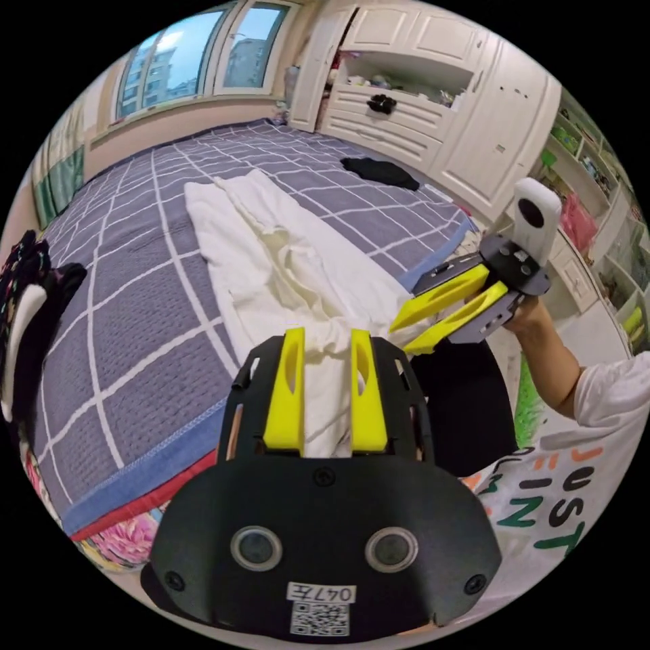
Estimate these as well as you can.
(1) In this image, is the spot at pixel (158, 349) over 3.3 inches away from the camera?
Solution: Yep
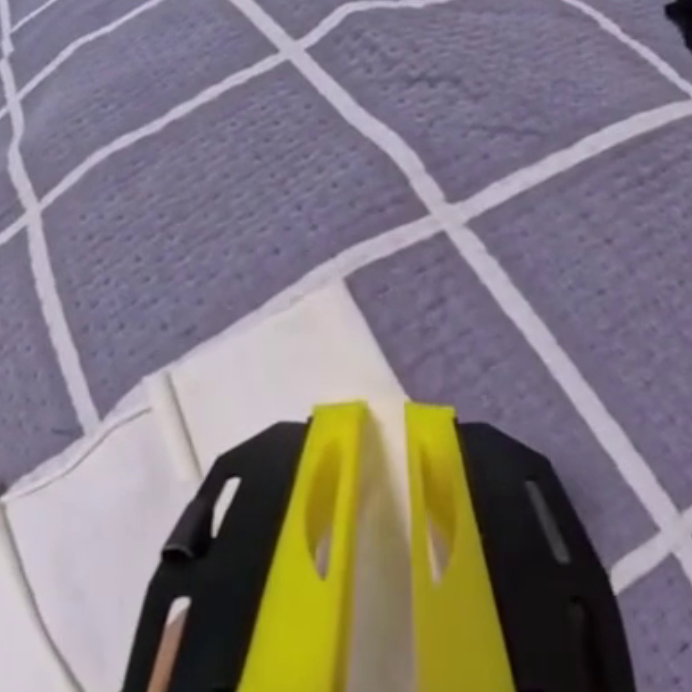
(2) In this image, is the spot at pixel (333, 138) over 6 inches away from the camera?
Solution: Yep
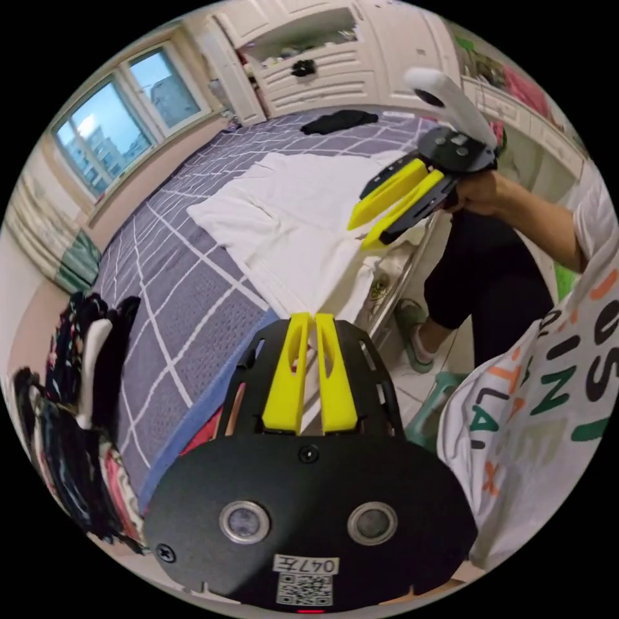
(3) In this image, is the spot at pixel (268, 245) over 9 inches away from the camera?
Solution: Yep
